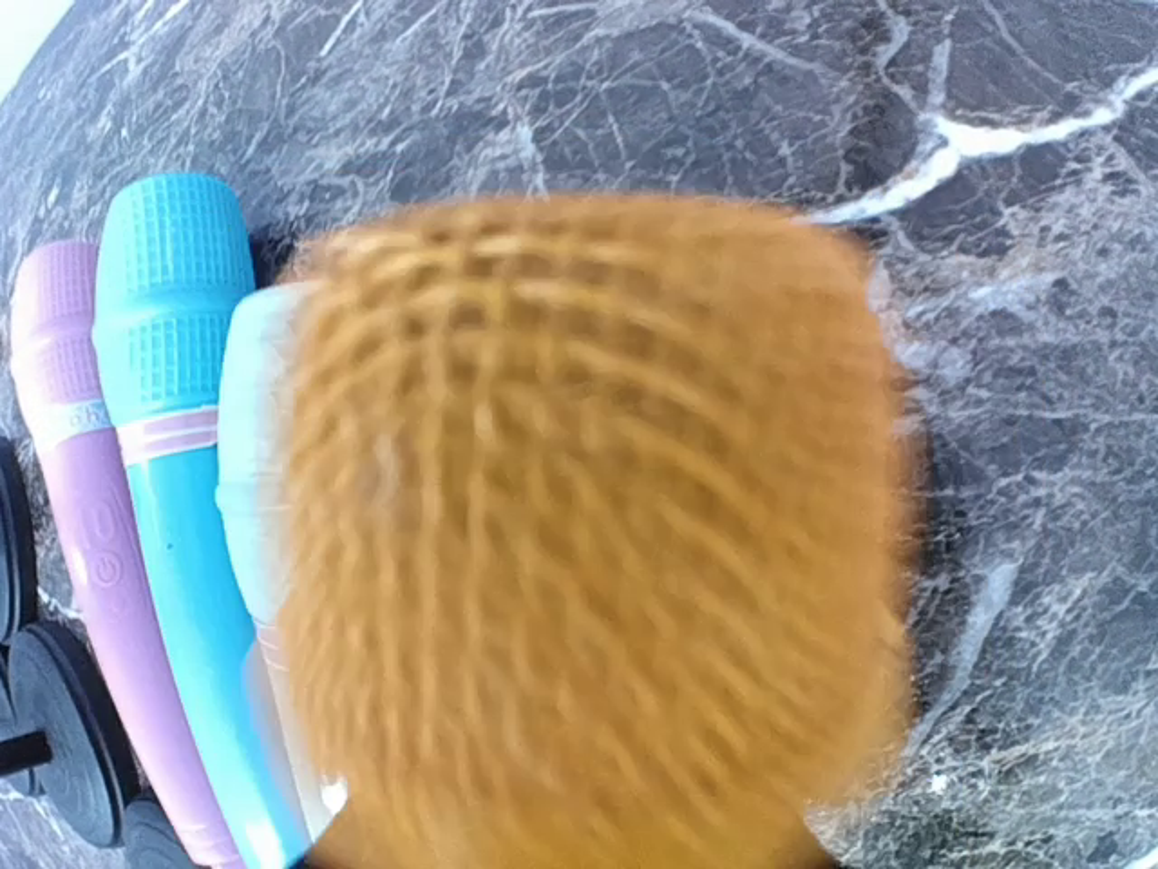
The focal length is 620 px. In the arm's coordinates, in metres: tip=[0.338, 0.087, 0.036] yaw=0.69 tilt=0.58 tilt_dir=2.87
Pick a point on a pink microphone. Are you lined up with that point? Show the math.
Pink microphone: pixel (55, 357)
Where the gripper would land: (610, 694)
Error right in the picture ≈ -0.156 m
Error up in the picture ≈ 0.077 m
Picture right, in the arm's axes = (cos(yaw), sin(yaw)) = (cos(0.69), sin(0.69)) = (0.771, 0.637)
Picture up, in the arm's axes = (-sin(yaw), cos(yaw)) = (-0.637, 0.771)
Move = error right * picture right + error up * picture up = -0.156 * (0.771, 0.637) + 0.077 * (-0.637, 0.771) = (-0.169, -0.040) m
New position = tip + move = (0.338, 0.087) + (-0.169, -0.040) = (0.169, 0.047) m
Distance to move = sqrt((-0.169)^2 + (-0.040)^2) = 0.174 m
Lined up (within 0.02 m)? 0.174 >= 0.02, so no
